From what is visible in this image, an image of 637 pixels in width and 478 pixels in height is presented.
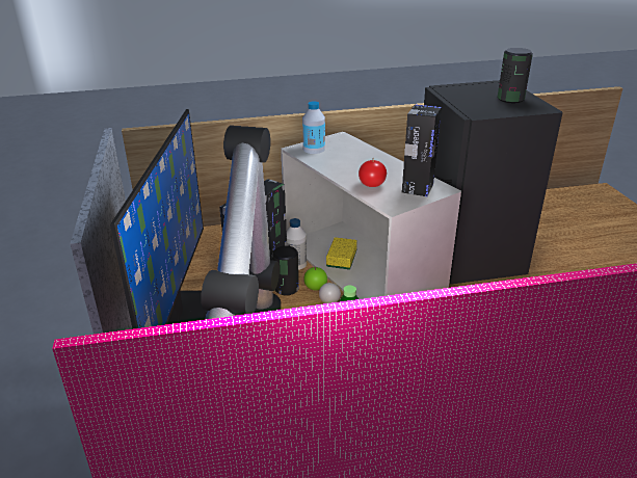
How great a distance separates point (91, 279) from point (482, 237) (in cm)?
96.8

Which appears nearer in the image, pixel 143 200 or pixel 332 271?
pixel 143 200

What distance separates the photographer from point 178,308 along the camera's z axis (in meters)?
1.46

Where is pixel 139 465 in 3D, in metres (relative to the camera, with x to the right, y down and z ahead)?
(-0.296, 0.374, 0.970)

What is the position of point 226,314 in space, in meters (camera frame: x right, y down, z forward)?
(-0.159, 0.130, 1.005)

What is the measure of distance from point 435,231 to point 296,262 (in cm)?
36.7

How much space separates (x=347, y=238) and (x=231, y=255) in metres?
0.80

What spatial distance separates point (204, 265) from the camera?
5.552 ft

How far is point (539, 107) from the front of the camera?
1.44m

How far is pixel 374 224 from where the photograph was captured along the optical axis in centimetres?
174.3

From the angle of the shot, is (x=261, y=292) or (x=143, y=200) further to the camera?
(x=261, y=292)

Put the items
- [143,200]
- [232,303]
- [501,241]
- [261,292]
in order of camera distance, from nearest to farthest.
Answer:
[232,303], [143,200], [261,292], [501,241]

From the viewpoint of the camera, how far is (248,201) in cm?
112.4

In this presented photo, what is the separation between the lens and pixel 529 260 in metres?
1.62

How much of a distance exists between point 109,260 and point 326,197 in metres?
0.68

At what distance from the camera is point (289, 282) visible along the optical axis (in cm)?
154.3

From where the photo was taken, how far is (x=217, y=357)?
884 millimetres
